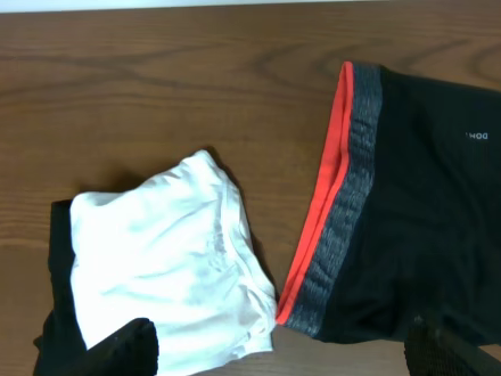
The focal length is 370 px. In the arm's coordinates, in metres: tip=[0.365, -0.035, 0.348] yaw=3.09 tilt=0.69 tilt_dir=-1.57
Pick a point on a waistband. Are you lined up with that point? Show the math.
Waistband: pixel (344, 182)
Spot straight below the gripper: (294, 302)
Offset right in the image: about 0.061 m
Offset up in the image: about 0.141 m
Image right, in the arm's axes = (cos(yaw), sin(yaw)) = (cos(3.09), sin(3.09)) = (-0.999, 0.052)
Image up, in the arm's axes = (-sin(yaw), cos(yaw)) = (-0.052, -0.999)
Move = offset right * image right + offset up * image up = 0.061 * (-0.999, 0.052) + 0.141 * (-0.052, -0.999) = (-0.068, -0.138) m
New position = tip + move = (0.365, -0.035) + (-0.068, -0.138) = (0.297, -0.173) m
Length of the move = sqrt((-0.068)^2 + (-0.138)^2) = 0.154 m
Lined up (within 0.02 m)? 0.154 >= 0.02, so no
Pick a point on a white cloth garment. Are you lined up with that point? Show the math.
White cloth garment: pixel (167, 269)
Spot straight below the gripper: (294, 302)
Offset right in the image: about -0.133 m
Offset up in the image: about 0.034 m
Image right, in the arm's axes = (cos(yaw), sin(yaw)) = (cos(3.09), sin(3.09)) = (-0.999, 0.052)
Image up, in the arm's axes = (-sin(yaw), cos(yaw)) = (-0.052, -0.999)
Move = offset right * image right + offset up * image up = -0.133 * (-0.999, 0.052) + 0.034 * (-0.052, -0.999) = (0.131, -0.041) m
New position = tip + move = (0.365, -0.035) + (0.131, -0.041) = (0.496, -0.076) m
Length of the move = sqrt(0.131^2 + (-0.041)^2) = 0.137 m
Lined up (within 0.02 m)? 0.137 >= 0.02, so no
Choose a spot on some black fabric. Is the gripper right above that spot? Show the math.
Black fabric: pixel (60, 345)
Spot straight below the gripper: (294, 302)
Offset right in the image: about -0.252 m
Offset up in the image: about -0.047 m
Image right, in the arm's axes = (cos(yaw), sin(yaw)) = (cos(3.09), sin(3.09)) = (-0.999, 0.052)
Image up, in the arm's axes = (-sin(yaw), cos(yaw)) = (-0.052, -0.999)
Move = offset right * image right + offset up * image up = -0.252 * (-0.999, 0.052) + (-0.047) * (-0.052, -0.999) = (0.254, 0.034) m
New position = tip + move = (0.365, -0.035) + (0.254, 0.034) = (0.619, -0.001) m
Length of the move = sqrt(0.254^2 + 0.034^2) = 0.256 m
Lined up (within 0.02 m)? 0.256 >= 0.02, so no
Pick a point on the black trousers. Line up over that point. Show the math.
Black trousers: pixel (481, 186)
Spot straight below the gripper: (294, 302)
Offset right in the image: about 0.231 m
Offset up in the image: about 0.139 m
Image right, in the arm's axes = (cos(yaw), sin(yaw)) = (cos(3.09), sin(3.09)) = (-0.999, 0.052)
Image up, in the arm's axes = (-sin(yaw), cos(yaw)) = (-0.052, -0.999)
Move = offset right * image right + offset up * image up = 0.231 * (-0.999, 0.052) + 0.139 * (-0.052, -0.999) = (-0.238, -0.127) m
New position = tip + move = (0.365, -0.035) + (-0.238, -0.127) = (0.127, -0.162) m
Length of the move = sqrt((-0.238)^2 + (-0.127)^2) = 0.270 m
Lined up before moving (within 0.02 m)? 0.270 >= 0.02, so no
